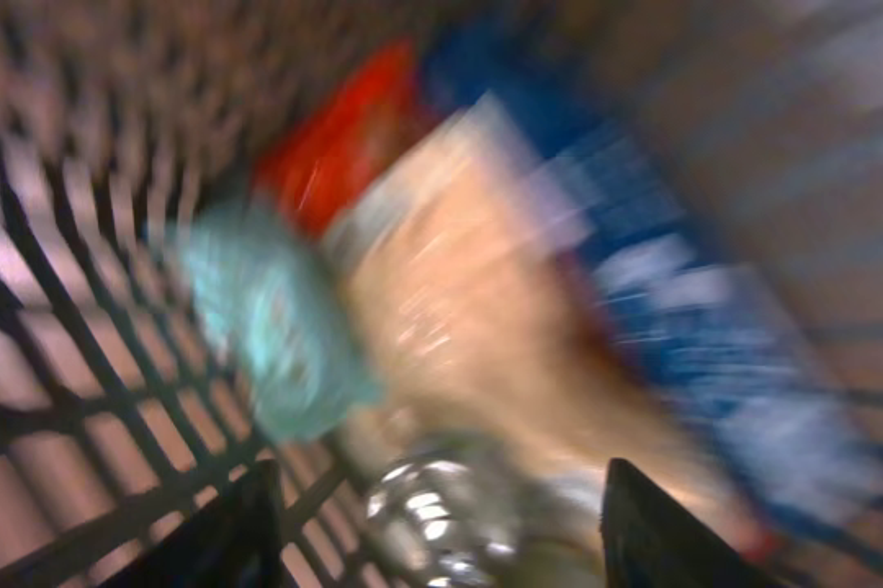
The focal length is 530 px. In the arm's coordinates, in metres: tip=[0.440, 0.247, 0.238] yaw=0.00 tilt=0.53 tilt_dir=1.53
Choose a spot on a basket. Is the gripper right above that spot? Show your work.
Basket: pixel (103, 100)
Going straight down, the gripper lands at: (437, 393)
Gap right in the picture ≈ -0.127 m
Gap up in the picture ≈ 0.115 m
Picture right, in the arm's axes = (cos(yaw), sin(yaw)) = (cos(0.00), sin(0.00)) = (1.000, 0.000)
Picture up, in the arm's axes = (-sin(yaw), cos(yaw)) = (0.000, 1.000)
Move = gap right × picture right + gap up × picture up = -0.127 × (1.000, 0.000) + 0.115 × (0.000, 1.000) = (-0.127, 0.115) m
New position = tip + move = (0.440, 0.247) + (-0.127, 0.115) = (0.313, 0.362) m
Distance to move = √((-0.127)² + 0.115²) = 0.171 m
Lined up (within 0.02 m)? 0.171 ≥ 0.02, so no
